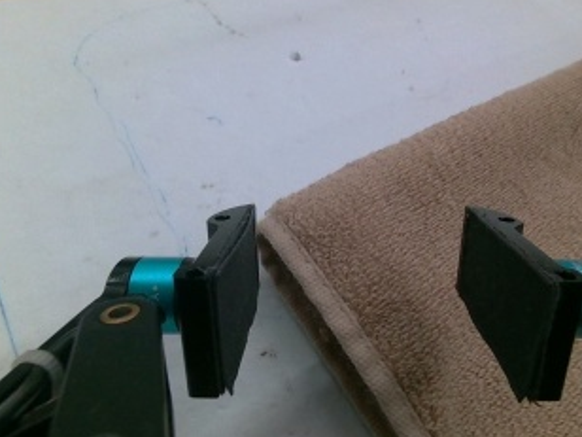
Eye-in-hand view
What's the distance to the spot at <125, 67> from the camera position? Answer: I'd say 0.189 m.
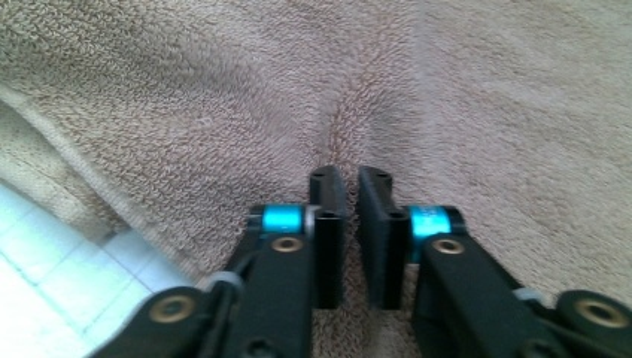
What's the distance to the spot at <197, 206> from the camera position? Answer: I'd say 0.096 m.
